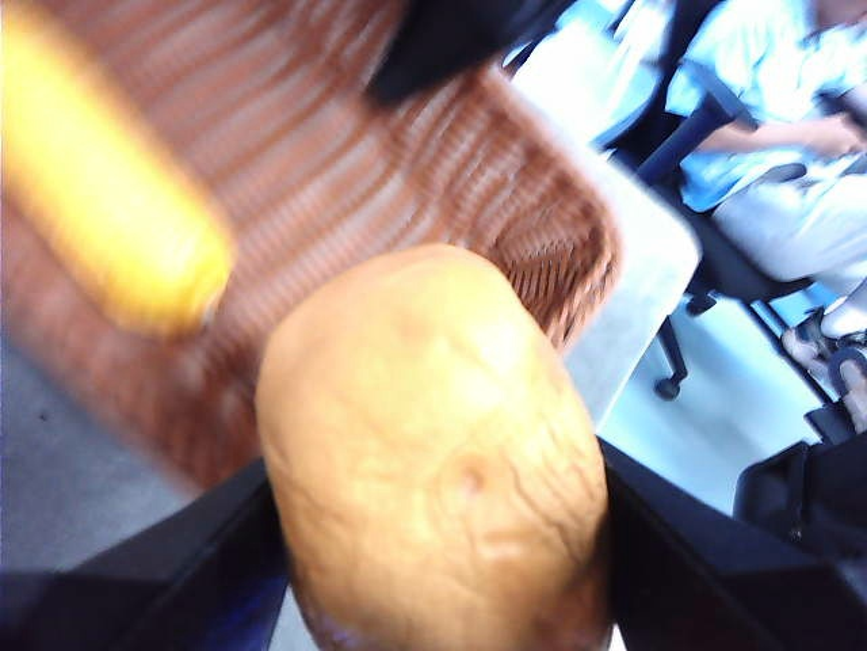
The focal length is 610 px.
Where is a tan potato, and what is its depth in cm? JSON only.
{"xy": [434, 463], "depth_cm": 10.8}
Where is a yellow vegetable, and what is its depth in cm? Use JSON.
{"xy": [95, 190], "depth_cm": 21.4}
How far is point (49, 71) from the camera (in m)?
0.220
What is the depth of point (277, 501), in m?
0.121
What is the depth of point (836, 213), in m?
1.280
